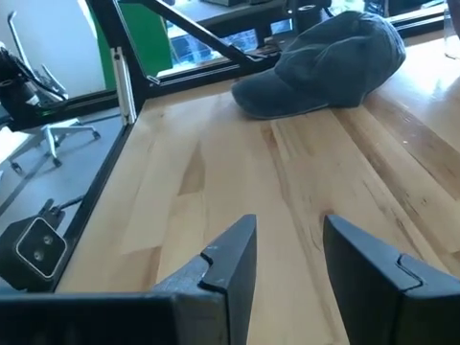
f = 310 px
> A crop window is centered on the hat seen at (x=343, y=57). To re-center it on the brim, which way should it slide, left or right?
left
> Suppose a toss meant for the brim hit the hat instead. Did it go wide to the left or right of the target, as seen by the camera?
right
